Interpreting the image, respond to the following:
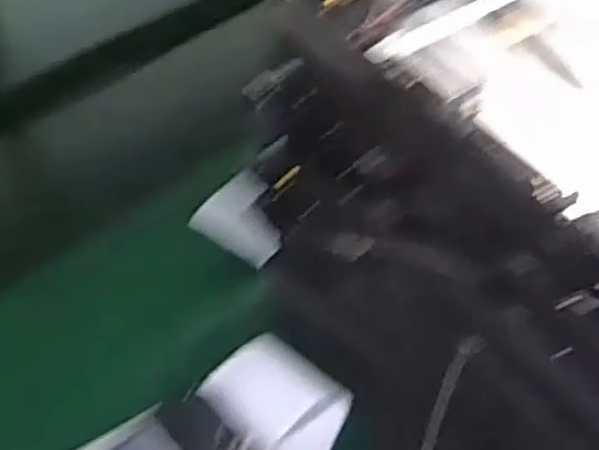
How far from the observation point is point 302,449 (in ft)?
1.58

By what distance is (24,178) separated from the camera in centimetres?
81.7

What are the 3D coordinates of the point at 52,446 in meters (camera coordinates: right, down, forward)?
(-0.187, 0.170, 0.578)

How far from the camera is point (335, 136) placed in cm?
39.0

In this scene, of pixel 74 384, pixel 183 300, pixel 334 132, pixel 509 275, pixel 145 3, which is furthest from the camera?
pixel 145 3

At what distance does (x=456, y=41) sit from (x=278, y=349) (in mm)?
272

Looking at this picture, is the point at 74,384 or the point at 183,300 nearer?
the point at 74,384

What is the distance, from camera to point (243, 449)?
477 mm

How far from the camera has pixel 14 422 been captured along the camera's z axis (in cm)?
56.8

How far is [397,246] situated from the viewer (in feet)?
1.24

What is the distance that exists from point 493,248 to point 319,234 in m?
0.13

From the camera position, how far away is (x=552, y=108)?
306 mm

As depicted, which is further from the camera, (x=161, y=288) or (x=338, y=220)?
(x=161, y=288)

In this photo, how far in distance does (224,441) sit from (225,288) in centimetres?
21.6

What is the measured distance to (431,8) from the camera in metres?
0.35

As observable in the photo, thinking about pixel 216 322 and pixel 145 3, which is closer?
pixel 216 322

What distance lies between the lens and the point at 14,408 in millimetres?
571

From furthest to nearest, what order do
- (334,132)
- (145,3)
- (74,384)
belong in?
(145,3) → (74,384) → (334,132)

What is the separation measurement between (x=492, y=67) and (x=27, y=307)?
42.5 centimetres

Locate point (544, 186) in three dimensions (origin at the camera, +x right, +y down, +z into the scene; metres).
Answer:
(0.094, -0.015, 0.275)

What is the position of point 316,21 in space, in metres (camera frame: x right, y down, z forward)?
(0.008, -0.095, 0.345)

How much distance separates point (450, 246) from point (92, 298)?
369 mm

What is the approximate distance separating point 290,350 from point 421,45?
26.3cm
